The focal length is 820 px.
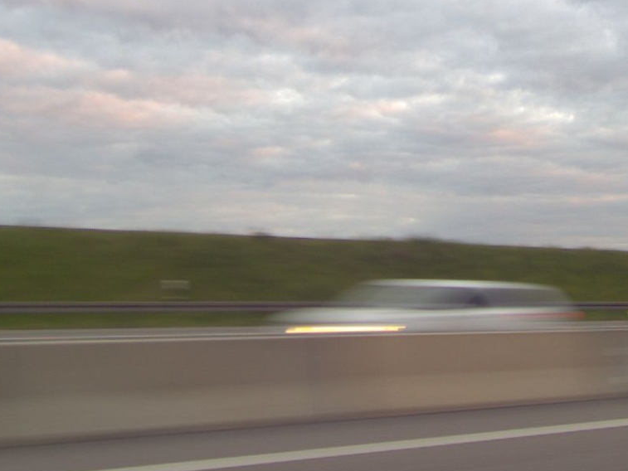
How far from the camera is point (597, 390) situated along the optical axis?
956 cm

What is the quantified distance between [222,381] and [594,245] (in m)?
39.8

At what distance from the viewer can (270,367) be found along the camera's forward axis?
8.06 metres

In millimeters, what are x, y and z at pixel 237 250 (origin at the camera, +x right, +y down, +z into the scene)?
(-3015, 587, 33669)

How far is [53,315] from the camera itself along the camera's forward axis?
89.7 ft

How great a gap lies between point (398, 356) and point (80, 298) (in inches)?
851

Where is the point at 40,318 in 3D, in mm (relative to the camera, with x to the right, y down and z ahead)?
(-8609, 2559, 26922)

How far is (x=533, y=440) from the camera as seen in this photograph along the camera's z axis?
720 cm

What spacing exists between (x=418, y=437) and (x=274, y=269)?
26.1 metres

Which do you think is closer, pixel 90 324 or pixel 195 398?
pixel 195 398

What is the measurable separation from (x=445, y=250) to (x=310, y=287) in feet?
27.9

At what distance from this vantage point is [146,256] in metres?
31.8

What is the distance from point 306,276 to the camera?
33.5 m

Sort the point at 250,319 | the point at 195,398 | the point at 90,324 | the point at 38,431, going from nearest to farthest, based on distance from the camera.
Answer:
1. the point at 38,431
2. the point at 195,398
3. the point at 90,324
4. the point at 250,319

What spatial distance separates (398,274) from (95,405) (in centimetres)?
2840

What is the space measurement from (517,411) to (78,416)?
176 inches

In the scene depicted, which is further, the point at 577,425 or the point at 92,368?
the point at 577,425

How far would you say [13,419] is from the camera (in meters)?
7.01

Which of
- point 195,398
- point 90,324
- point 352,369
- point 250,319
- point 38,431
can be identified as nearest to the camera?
point 38,431

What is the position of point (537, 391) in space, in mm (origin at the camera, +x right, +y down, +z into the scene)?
(2602, 1749, 9218)

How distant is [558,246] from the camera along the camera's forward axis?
138 ft

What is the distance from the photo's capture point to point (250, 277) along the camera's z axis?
106ft

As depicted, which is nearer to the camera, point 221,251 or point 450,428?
point 450,428
